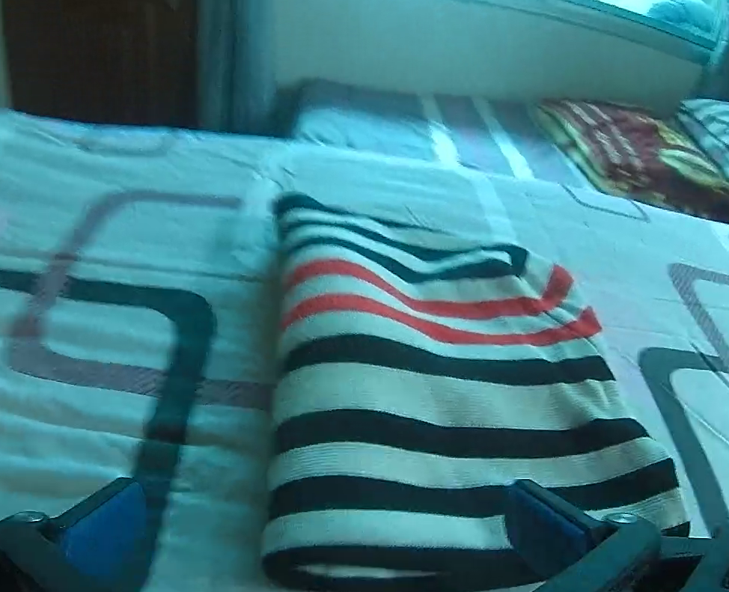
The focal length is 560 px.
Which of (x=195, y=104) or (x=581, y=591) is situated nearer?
(x=581, y=591)

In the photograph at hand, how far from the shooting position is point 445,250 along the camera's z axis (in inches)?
16.74

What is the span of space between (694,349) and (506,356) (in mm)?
232

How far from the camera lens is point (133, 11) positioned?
1.715 meters

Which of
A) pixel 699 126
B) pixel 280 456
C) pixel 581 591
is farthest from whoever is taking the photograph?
pixel 699 126

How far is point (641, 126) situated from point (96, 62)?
193.1cm

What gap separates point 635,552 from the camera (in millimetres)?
82

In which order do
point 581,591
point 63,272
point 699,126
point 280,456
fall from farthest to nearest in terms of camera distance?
point 699,126 > point 63,272 > point 280,456 > point 581,591

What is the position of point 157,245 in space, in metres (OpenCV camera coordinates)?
(-0.166, -0.043, 0.430)

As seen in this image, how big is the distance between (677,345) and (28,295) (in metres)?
0.525

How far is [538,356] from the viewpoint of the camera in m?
0.325

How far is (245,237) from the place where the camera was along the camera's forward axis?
454mm

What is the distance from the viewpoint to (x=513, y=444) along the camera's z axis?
0.278m

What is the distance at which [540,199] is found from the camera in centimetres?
59.6

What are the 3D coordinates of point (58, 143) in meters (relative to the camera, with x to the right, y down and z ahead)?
(-0.338, -0.181, 0.544)

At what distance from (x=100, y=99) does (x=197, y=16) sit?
510 millimetres

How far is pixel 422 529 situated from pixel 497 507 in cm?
4.4

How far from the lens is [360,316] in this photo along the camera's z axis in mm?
309

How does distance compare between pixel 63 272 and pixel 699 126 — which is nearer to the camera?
pixel 63 272

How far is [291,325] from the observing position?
12.21 inches

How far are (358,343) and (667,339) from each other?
29.9cm

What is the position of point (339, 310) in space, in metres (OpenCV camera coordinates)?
(-0.014, 0.008, 0.310)

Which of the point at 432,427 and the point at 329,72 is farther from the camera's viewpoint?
the point at 329,72
